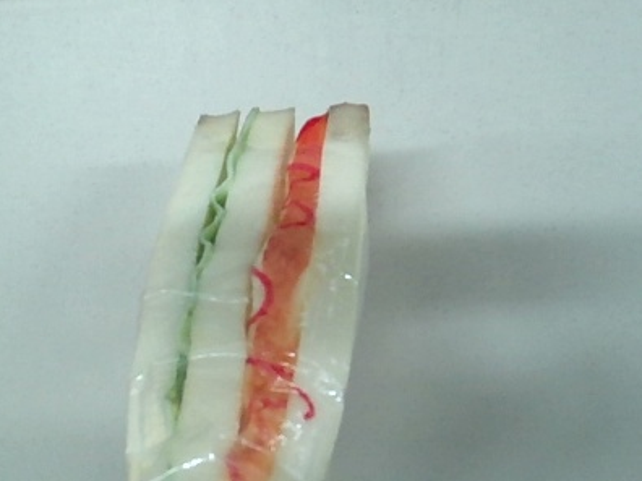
What distance separates the tray at 534,107 from the camera?
a. 44 cm b. 80 cm c. 24 cm
c. 24 cm

Distance from camera: which is greater, pixel 67,287 or pixel 303,332?
a. pixel 67,287 b. pixel 303,332
a. pixel 67,287

What distance separates pixel 540,421 from the camera?
a. 26 cm b. 11 cm c. 17 cm
a. 26 cm

Give the depth of pixel 599,415 relative to the camera.
a. 12 cm b. 57 cm c. 5 cm d. 26 cm
d. 26 cm

In this picture, how far from the camera is pixel 120,384?
a. 26 cm b. 41 cm
a. 26 cm

Estimate the camera's range to pixel 552,193.
a. 43 cm b. 25 cm
b. 25 cm

Estimate the real-world distance between pixel 599,415 and the tray at 534,107.
a. 22 cm b. 37 cm c. 13 cm d. 64 cm
c. 13 cm

Depth reading at pixel 629,109?
a. 37 cm b. 86 cm c. 56 cm d. 24 cm
d. 24 cm

